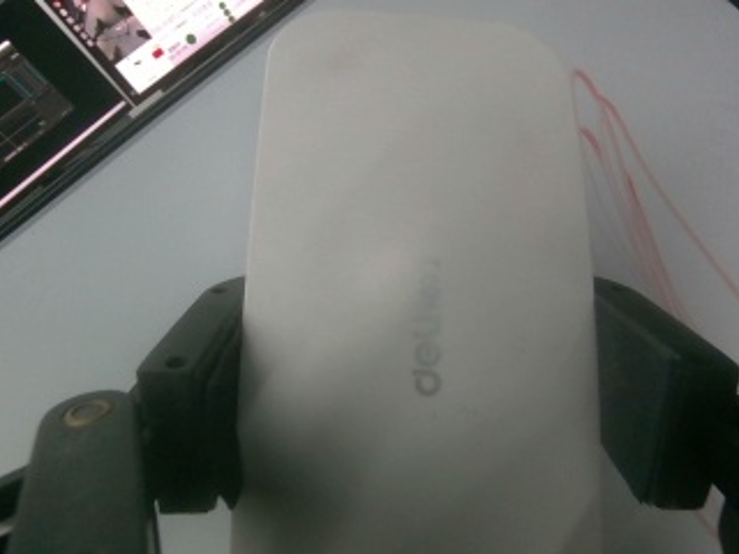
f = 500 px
### Point <114, 56> or point <407, 266>: which one is nearer the camera?
point <407, 266>

### Distance from camera: which is greater, point <458, 465> or point <197, 188>?
point <197, 188>

### How far is point <208, 460> from me, looking through this camera in cm? Leave out the unit.
6.9

### Is point <493, 409> nearer to the point the photo was taken from than point <54, 148>? Yes or no?
yes

### Let me check the distance from point <197, 188> to point <54, 148>. Use cm. Leave out the unit.
163.6

### what is distance between point <493, 409> and point <458, 465>
Use cm. Leave out the unit.
1.1

### dist point <208, 460> to point <407, 266> in cm? Leave out the unit.
4.3

